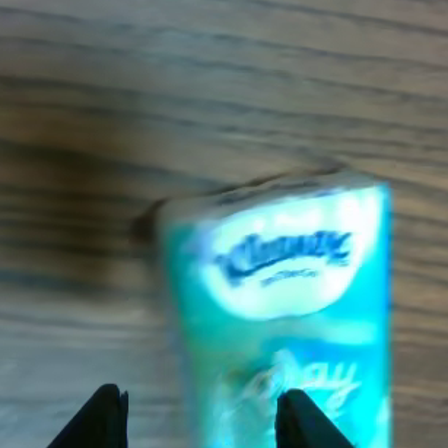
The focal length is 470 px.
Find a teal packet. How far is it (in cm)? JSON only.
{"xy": [275, 247], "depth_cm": 9.8}
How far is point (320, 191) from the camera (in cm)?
10.2
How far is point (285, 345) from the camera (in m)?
0.104
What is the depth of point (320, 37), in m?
0.119
